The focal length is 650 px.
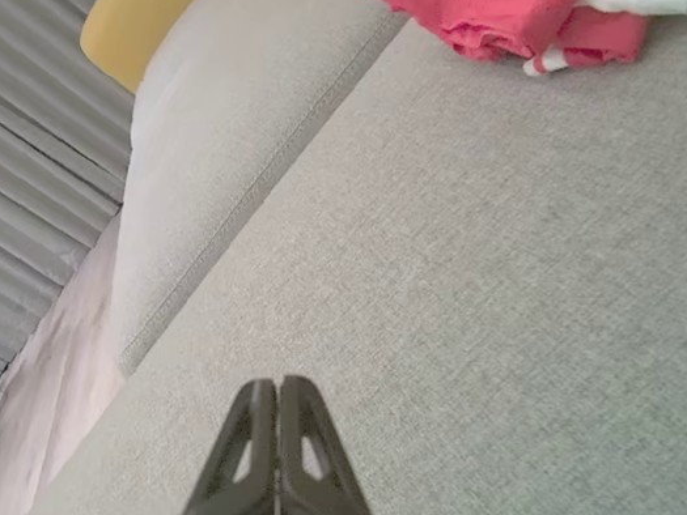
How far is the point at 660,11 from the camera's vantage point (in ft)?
0.704

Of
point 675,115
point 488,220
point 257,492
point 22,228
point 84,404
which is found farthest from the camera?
point 22,228

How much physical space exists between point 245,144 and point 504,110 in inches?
17.97

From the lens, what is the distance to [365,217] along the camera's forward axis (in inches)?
11.60

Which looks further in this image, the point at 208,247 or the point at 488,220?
the point at 208,247

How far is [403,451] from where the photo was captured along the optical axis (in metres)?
0.194

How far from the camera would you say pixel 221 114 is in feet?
2.643

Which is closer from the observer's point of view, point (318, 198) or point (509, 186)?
point (509, 186)

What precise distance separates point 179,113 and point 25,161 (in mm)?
2934

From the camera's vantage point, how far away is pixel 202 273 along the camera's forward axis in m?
0.670

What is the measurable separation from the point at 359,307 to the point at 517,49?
106 millimetres

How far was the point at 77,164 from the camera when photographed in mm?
3629

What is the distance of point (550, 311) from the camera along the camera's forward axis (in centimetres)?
18.8

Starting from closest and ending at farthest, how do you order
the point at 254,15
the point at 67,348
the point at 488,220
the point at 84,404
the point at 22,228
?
the point at 488,220
the point at 254,15
the point at 84,404
the point at 67,348
the point at 22,228

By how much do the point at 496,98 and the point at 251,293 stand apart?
0.152m

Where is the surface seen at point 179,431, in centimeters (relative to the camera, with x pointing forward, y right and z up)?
(30.7, -8.1, -8.6)

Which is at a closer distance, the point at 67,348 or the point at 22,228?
the point at 67,348

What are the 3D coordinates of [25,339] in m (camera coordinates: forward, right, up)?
(3.851, -2.004, -0.503)

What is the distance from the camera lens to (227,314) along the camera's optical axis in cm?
35.1

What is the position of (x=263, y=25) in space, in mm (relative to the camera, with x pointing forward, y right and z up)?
(945, -114, 322)

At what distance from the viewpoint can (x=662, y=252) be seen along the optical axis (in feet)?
0.576

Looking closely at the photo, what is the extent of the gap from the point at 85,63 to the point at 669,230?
12.298ft

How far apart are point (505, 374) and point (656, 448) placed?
0.046 meters
